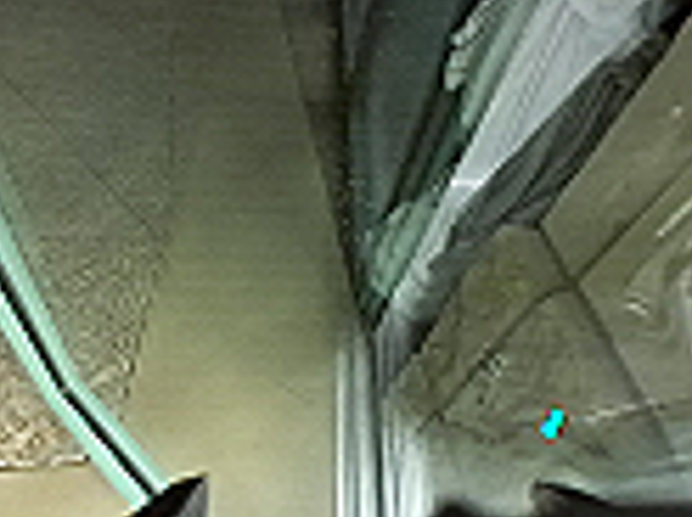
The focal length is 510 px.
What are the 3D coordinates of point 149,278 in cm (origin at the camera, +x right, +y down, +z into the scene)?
(-54.6, 5.5, 137.3)

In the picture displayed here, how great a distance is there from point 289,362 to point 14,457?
0.661m

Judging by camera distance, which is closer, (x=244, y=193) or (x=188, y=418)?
(x=188, y=418)

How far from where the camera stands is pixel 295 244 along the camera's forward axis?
153.3 cm

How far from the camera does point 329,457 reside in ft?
3.856

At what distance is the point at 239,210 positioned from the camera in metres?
1.571

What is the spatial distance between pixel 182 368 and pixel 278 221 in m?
0.542

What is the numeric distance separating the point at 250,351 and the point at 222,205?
1.664 ft

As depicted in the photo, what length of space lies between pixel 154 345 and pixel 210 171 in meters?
0.627

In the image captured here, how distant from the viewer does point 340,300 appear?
144.0cm

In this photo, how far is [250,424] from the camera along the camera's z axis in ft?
3.899

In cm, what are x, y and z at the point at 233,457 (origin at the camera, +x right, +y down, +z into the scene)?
(-25.6, 45.5, 114.0)

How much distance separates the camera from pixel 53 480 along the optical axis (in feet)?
3.530

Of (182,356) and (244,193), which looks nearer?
(182,356)

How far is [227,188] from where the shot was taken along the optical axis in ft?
5.278

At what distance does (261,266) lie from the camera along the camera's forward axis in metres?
1.466

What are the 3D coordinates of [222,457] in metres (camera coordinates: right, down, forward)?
(-0.281, 0.455, 1.136)

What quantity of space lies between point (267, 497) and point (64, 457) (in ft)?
1.537

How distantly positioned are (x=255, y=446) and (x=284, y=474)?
9.0 centimetres

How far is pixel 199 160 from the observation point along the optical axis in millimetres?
1632
